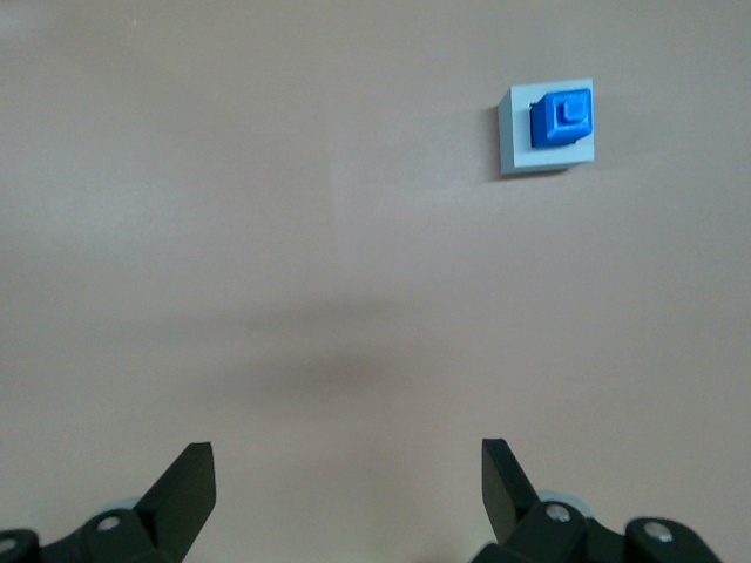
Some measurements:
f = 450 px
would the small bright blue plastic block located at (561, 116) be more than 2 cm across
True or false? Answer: true
